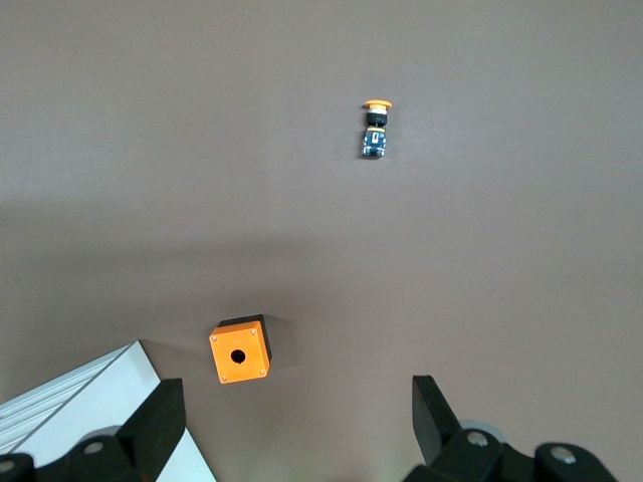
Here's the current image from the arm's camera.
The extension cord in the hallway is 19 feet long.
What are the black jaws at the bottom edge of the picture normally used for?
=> They are normally used for gripping and picking up objects.
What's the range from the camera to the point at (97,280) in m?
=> 0.621 metres from the camera.
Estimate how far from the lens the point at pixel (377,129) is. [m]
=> Somewhere near 0.553 metres.
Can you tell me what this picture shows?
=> A small orange and black box with a round dark hole and a little blue, black and yellow item are on a plain grey-brown surface, with a white-edged object and black gripper parts along the bottom.
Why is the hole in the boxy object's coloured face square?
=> It isn't square; it's round.
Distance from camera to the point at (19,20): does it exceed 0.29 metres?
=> Yes
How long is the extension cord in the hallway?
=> 19 feet
